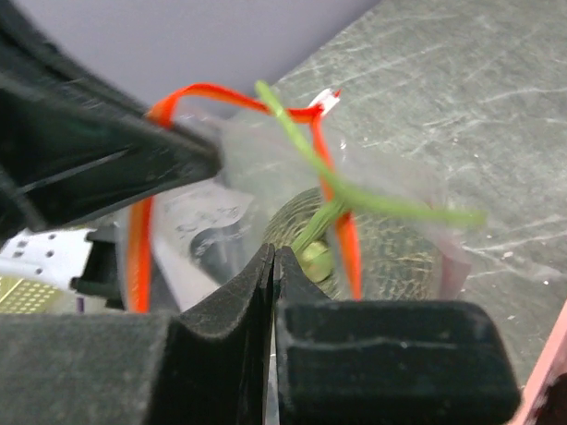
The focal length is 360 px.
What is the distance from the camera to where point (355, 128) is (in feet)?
1.378

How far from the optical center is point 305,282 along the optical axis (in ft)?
0.329

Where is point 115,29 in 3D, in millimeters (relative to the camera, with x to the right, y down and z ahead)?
(-216, -236, 463)

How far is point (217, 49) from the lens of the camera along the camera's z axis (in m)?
0.514

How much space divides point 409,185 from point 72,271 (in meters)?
0.330

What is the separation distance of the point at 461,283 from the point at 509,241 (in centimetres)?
5.2

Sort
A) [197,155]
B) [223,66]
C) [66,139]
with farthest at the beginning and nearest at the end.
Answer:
[223,66], [197,155], [66,139]

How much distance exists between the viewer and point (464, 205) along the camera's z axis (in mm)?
318

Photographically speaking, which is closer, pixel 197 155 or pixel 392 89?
pixel 197 155

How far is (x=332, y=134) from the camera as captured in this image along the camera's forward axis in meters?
0.437

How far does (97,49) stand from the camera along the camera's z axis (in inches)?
18.84

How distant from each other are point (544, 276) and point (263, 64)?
1.487ft

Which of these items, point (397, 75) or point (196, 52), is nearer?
point (397, 75)

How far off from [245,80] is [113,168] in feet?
1.503

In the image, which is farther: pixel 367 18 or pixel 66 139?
pixel 367 18

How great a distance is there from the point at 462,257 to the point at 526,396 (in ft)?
0.433

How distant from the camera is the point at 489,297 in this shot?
282mm

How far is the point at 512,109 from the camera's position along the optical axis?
1.061ft

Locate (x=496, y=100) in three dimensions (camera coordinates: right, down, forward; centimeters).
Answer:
(20.1, -10.6, 33.5)

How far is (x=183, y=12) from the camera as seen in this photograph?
1.523 ft

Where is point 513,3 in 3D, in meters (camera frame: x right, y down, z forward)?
(0.236, -0.214, 0.360)

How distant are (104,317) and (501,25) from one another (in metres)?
0.450

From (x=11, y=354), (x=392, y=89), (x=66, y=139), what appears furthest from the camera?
(x=392, y=89)
